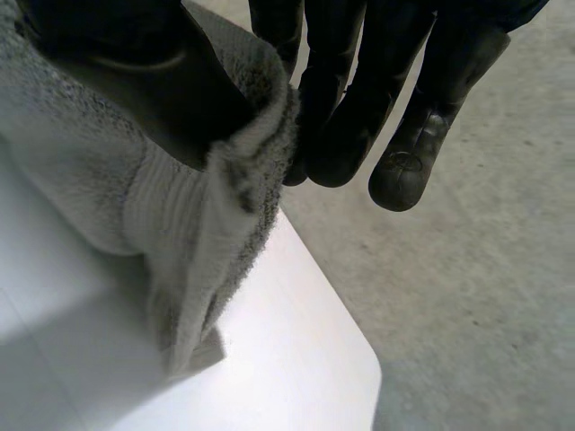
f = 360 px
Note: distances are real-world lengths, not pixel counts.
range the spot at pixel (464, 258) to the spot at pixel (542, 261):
12.3 centimeters
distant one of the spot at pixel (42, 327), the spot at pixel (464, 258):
The spot at pixel (464, 258)
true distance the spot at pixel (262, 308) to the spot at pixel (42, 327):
29.7 centimeters
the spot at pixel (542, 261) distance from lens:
61.2 centimeters
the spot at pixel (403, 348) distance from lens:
73.4 centimeters
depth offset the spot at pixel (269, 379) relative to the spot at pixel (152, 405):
14.1 centimeters
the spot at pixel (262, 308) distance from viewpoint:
52.7 centimeters
